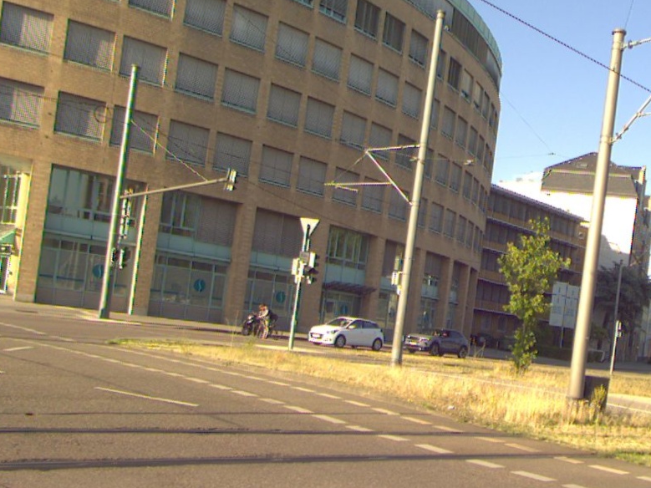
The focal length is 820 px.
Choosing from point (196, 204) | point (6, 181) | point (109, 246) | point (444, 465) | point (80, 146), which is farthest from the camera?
point (6, 181)

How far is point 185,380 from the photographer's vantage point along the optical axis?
13937 mm

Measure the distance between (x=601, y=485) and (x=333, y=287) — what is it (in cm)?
4400

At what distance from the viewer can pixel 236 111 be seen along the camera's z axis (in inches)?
1909

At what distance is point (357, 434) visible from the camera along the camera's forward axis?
10357 millimetres

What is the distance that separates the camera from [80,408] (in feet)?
32.5

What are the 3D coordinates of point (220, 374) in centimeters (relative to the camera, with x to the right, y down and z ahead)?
(-193, 238, 1581)

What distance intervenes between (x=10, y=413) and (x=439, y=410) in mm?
6988

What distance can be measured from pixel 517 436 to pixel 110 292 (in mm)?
31191

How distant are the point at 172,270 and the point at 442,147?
78.7 ft

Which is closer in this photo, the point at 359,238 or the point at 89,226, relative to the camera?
the point at 89,226

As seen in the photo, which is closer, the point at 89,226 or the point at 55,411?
the point at 55,411

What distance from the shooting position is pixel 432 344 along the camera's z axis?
43.5 m

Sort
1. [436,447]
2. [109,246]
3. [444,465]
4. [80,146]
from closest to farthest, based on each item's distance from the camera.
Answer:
[444,465], [436,447], [109,246], [80,146]

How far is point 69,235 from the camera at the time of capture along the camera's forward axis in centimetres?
4472

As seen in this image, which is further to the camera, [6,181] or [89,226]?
[6,181]

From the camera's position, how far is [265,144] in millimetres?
49579

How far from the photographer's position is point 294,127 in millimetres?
50819

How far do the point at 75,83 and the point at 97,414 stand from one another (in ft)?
123

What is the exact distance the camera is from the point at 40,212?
4379 cm

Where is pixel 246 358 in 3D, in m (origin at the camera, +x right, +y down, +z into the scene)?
(-1.86, 2.67, 20.13)

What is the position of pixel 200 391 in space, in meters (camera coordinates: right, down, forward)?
(-1.85, 2.15, 12.71)

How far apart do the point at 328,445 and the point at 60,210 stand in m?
41.3
